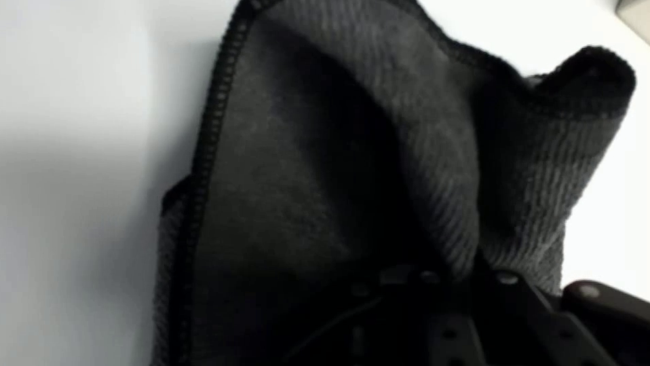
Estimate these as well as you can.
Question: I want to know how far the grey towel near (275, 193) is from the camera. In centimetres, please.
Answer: 13.8 centimeters

